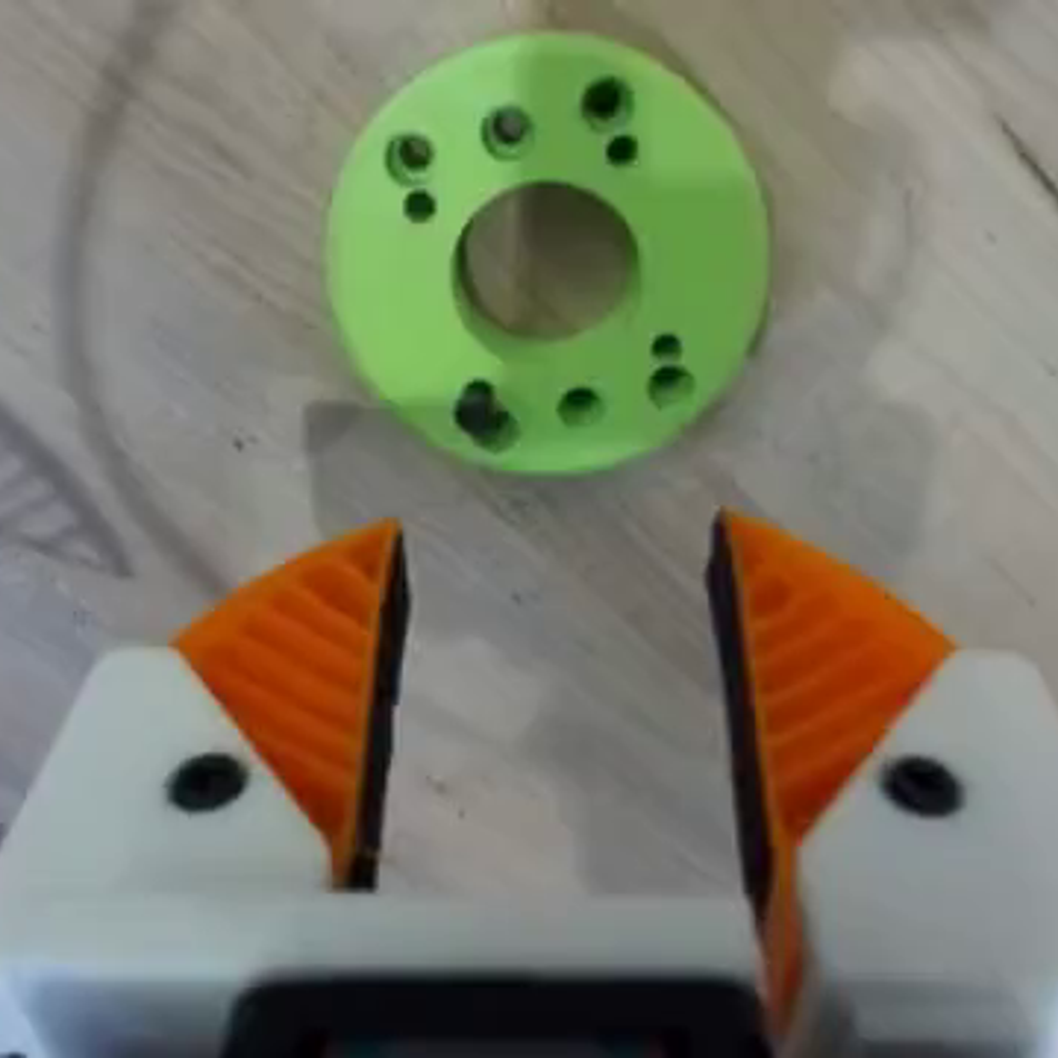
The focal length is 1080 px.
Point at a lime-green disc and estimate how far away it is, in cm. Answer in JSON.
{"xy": [542, 407], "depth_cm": 22.6}
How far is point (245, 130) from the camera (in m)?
0.220
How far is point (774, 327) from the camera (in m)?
0.238
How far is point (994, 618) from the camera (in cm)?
27.2
